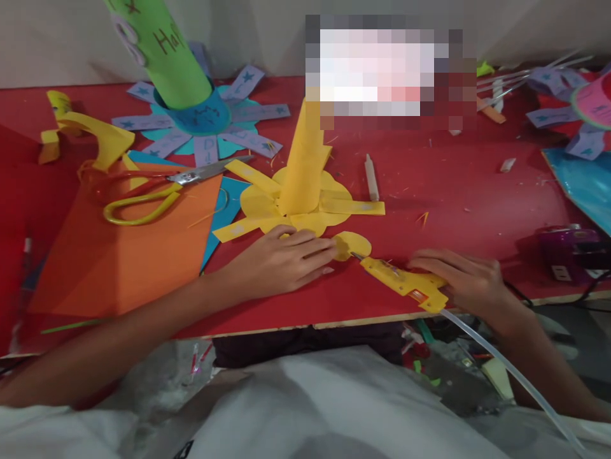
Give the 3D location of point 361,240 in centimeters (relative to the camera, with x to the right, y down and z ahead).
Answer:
(8.3, 2.2, 30.1)

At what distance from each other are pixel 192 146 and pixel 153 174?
0.086 metres

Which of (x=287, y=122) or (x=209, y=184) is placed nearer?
(x=209, y=184)

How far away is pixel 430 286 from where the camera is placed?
0.235 metres

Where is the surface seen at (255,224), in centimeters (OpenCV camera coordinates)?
(-7.3, -1.1, 29.1)

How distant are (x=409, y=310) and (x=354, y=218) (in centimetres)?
18.7

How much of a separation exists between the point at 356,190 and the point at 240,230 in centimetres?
19.8

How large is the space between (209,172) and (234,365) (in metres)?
0.445

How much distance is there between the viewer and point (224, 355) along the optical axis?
0.376 metres

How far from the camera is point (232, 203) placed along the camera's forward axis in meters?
0.304

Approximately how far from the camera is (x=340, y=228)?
305 mm

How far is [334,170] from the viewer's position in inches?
13.00

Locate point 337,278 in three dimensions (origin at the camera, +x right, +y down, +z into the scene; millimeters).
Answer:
(45, 92, 289)

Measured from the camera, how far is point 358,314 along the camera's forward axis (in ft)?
0.926

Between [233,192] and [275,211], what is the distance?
7.7 centimetres

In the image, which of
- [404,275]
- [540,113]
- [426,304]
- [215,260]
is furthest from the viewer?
[540,113]

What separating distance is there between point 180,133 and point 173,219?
0.191 metres

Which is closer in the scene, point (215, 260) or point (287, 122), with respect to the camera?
point (215, 260)

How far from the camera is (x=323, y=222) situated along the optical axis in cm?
30.3

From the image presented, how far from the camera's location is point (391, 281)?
0.797 feet

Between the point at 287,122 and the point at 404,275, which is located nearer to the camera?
the point at 404,275

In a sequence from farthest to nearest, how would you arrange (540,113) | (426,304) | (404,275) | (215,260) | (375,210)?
(540,113) → (375,210) → (215,260) → (404,275) → (426,304)

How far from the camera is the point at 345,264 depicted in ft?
0.968
